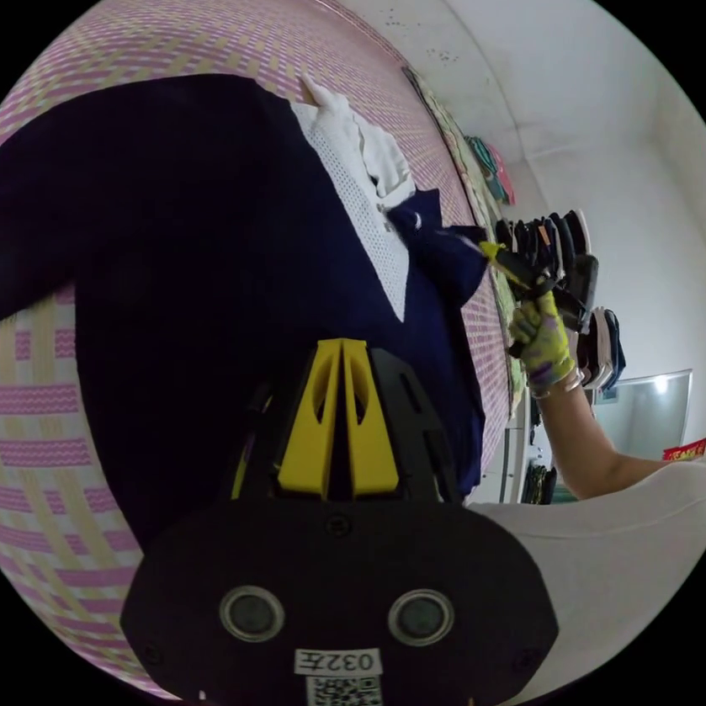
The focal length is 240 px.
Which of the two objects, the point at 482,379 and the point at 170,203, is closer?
the point at 170,203

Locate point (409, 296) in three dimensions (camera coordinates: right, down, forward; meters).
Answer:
(0.066, -0.065, 0.268)

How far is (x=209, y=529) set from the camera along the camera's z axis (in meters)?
0.043

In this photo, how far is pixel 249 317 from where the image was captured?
132 mm

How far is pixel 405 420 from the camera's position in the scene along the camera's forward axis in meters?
0.082

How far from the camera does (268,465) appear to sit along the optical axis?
65 millimetres

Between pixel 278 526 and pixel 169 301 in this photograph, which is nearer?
pixel 278 526

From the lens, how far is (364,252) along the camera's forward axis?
21.4cm

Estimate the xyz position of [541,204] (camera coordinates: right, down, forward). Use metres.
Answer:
(1.803, -1.374, 1.551)

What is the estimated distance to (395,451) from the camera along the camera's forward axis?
73mm

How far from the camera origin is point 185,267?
0.103 meters

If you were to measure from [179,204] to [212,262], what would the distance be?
0.042 metres

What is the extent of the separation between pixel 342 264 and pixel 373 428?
0.151 m

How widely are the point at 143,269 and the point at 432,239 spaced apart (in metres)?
0.303

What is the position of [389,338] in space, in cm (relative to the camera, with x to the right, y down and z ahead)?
(3.6, -1.4, 23.2)

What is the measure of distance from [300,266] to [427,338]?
19.1 centimetres

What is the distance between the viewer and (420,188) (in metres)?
0.394

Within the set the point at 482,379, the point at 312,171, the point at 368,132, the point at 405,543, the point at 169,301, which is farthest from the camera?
the point at 482,379

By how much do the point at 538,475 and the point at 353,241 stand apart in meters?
2.347

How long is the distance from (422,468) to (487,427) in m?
0.577

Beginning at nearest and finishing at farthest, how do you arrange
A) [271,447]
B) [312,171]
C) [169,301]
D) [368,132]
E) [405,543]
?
[405,543] < [271,447] < [169,301] < [312,171] < [368,132]

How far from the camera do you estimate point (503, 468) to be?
1.748m

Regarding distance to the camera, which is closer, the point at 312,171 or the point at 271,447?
the point at 271,447
